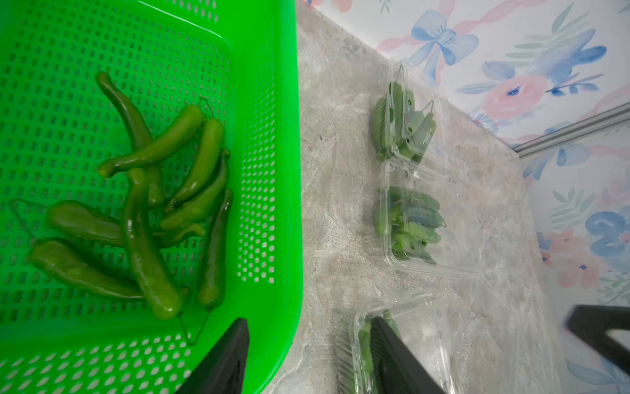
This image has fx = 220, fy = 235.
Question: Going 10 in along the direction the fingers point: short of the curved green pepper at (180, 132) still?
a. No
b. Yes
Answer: a

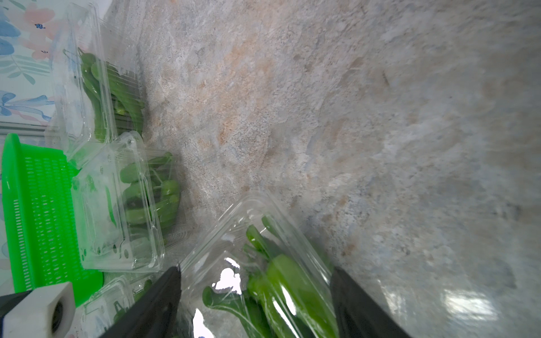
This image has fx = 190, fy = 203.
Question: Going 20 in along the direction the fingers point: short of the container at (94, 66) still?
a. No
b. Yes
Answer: a

